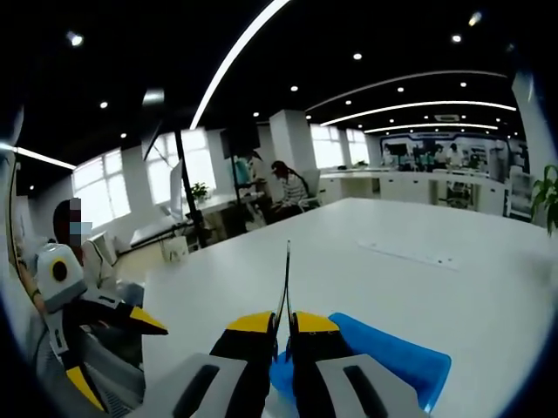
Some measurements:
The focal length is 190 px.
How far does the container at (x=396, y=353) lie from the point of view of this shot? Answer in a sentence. Its depth is about 13 cm.
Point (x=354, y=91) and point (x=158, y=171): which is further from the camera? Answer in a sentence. The farther one is point (x=158, y=171).
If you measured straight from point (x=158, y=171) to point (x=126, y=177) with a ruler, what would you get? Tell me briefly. Roughly 81 cm.
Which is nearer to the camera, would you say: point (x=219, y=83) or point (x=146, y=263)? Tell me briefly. Closer: point (x=219, y=83)
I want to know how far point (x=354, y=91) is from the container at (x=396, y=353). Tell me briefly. Around 429 cm.
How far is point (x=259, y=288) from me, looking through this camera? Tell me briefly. 37 cm, roughly.
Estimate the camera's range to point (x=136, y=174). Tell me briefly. Roughly 308 cm from the viewpoint.
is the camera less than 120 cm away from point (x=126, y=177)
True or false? False.
